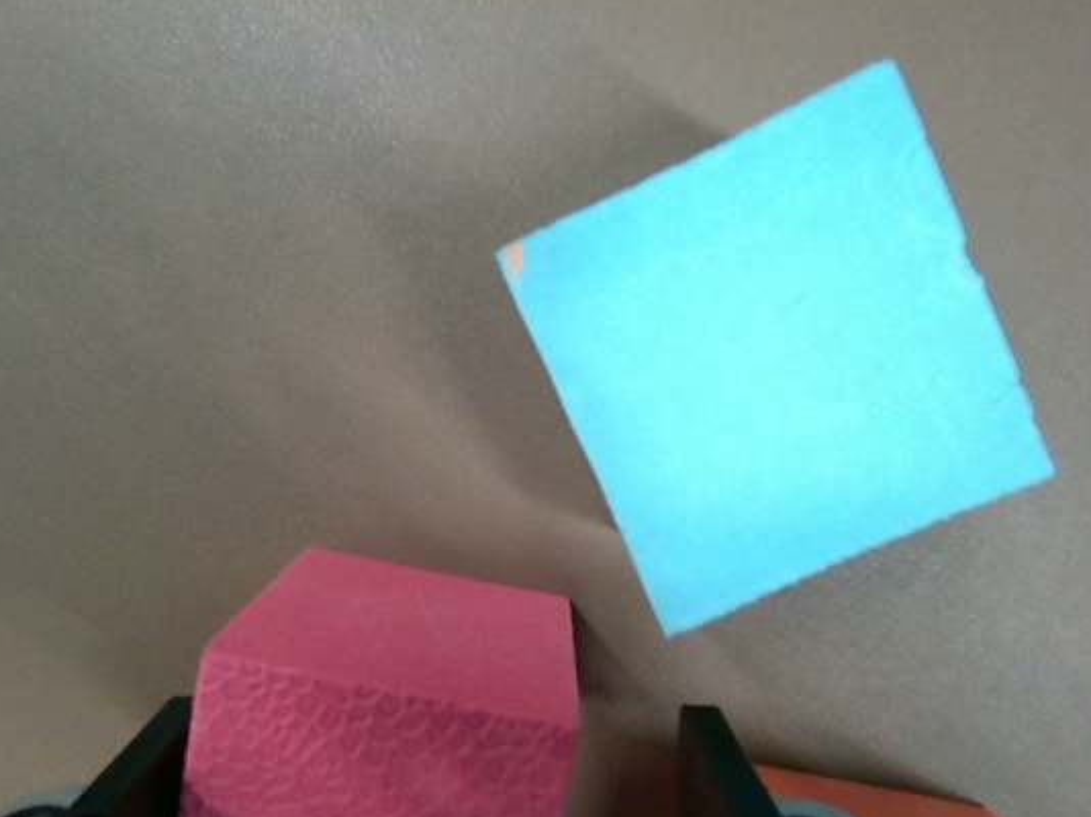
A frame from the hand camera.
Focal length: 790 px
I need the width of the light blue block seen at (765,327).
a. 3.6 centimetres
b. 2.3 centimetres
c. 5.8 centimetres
c
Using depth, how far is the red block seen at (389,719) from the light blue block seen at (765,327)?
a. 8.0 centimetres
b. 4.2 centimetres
a
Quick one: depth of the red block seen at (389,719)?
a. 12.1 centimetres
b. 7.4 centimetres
a
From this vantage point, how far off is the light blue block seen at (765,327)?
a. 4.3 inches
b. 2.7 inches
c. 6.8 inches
a
